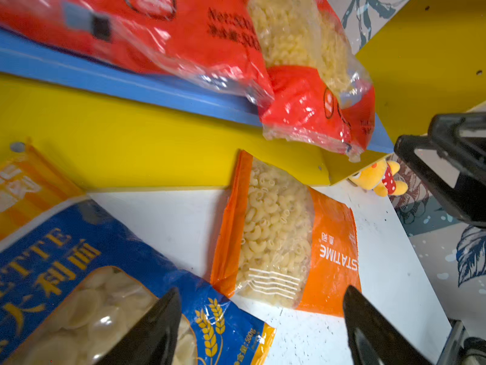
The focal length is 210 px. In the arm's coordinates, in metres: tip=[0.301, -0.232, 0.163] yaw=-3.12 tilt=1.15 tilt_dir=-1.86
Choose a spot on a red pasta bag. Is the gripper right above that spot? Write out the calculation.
Red pasta bag: at (194, 39)
Going straight down, the gripper lands at: (171, 312)
Error right in the picture ≈ -0.059 m (measured parallel to the ground, though from here the point appears right of the landing spot)
Error up in the picture ≈ 0.095 m
Picture right, in the arm's axes = (cos(yaw), sin(yaw)) = (cos(-3.12), sin(-3.12)) = (-1.000, -0.022)
Picture up, in the arm's axes = (-sin(yaw), cos(yaw)) = (0.022, -1.000)
Move = error right × picture right + error up × picture up = -0.059 × (-1.000, -0.022) + 0.095 × (0.022, -1.000) = (0.061, -0.094) m
Goal = tip + move = (0.301, -0.232) + (0.061, -0.094) = (0.362, -0.326) m
Distance to move = √(0.061² + (-0.094)²) = 0.112 m
Lined up (within 0.02 m)? 0.112 ≥ 0.02, so no
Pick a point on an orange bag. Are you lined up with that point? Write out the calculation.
Orange bag: at (285, 257)
Going straight down, the gripper lands at: (171, 312)
Error right in the picture ≈ 0.114 m
Error up in the picture ≈ 0.055 m
Picture right, in the arm's axes = (cos(yaw), sin(yaw)) = (cos(-3.12), sin(-3.12)) = (-1.000, -0.022)
Picture up, in the arm's axes = (-sin(yaw), cos(yaw)) = (0.022, -1.000)
Move = error right × picture right + error up × picture up = 0.114 × (-1.000, -0.022) + 0.055 × (0.022, -1.000) = (-0.113, -0.058) m
Goal = tip + move = (0.301, -0.232) + (-0.113, -0.058) = (0.188, -0.290) m
Distance to move = √((-0.113)² + (-0.058)²) = 0.127 m
Lined up (within 0.02 m)? 0.127 ≥ 0.02, so no
